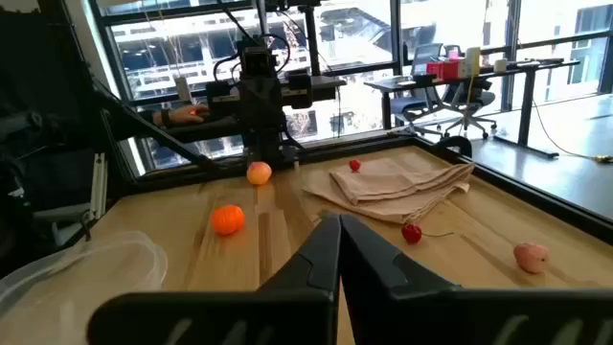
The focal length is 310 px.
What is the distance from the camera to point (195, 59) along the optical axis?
315.0 cm

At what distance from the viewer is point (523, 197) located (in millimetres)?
470

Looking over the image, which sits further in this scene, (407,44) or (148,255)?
(407,44)

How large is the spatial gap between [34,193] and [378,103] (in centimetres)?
320.0

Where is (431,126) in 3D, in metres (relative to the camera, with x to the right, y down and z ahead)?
(1.270, -0.517, 3.340)

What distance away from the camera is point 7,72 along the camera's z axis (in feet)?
8.335

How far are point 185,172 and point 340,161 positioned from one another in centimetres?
37.5

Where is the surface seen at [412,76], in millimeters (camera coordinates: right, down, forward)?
(875, -867, 2745)

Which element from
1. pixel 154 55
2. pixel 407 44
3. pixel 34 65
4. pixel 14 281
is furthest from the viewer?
pixel 407 44

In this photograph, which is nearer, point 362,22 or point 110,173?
point 110,173

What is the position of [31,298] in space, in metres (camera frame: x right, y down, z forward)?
(-0.361, 0.159, 0.392)

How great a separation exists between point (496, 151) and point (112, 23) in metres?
3.888

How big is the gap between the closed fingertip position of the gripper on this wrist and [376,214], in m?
0.376

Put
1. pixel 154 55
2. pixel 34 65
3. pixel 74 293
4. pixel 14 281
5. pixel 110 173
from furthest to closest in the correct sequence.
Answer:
pixel 154 55, pixel 34 65, pixel 110 173, pixel 14 281, pixel 74 293

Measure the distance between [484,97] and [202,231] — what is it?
10.978ft

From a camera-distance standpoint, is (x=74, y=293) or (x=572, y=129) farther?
(x=572, y=129)

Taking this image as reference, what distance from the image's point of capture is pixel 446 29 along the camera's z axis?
3.397m

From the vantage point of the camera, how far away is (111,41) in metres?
2.970

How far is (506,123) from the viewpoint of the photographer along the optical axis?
137.86 inches

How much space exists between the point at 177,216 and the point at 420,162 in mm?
504

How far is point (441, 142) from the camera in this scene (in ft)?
2.310

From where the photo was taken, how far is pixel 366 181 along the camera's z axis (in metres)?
0.594

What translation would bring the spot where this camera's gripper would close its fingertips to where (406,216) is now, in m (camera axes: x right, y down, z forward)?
(0.127, 0.043, 0.349)

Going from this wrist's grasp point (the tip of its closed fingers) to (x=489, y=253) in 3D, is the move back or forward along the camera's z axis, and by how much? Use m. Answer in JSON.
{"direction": "forward", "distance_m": 0.259}

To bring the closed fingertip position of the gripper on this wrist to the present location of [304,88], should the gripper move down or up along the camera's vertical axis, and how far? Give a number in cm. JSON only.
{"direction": "up", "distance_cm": 18.2}

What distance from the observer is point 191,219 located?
55.1 centimetres

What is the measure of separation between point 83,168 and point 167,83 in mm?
2774
